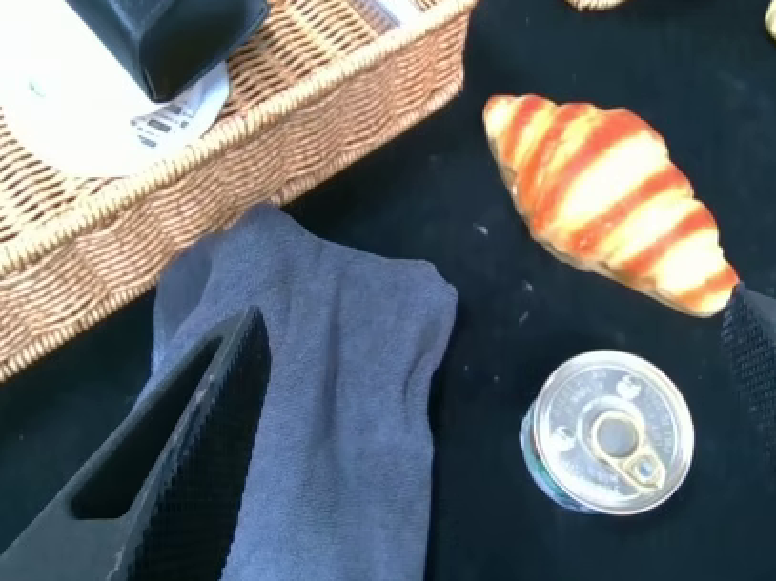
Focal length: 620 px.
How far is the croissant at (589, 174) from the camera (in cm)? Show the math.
Real size ≈ 12.5 cm
Endpoints: (539, 97), (677, 309)
Size in the image = √((677 − 539)² + (309 − 97)²) = 253 px
Distance from the camera = focal length × real size / size in the image = 620 × 12.5 / 253 = 30.6 cm
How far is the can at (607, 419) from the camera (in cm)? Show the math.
Real size ≈ 6.6 cm
Endpoints: (607, 351), (607, 513)
Size in the image = 513 − 351 = 162 px
Distance from the camera = focal length × real size / size in the image = 620 × 6.6 / 162 = 25.3 cm
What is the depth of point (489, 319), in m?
0.295
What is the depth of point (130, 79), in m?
0.253
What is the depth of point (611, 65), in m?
0.359
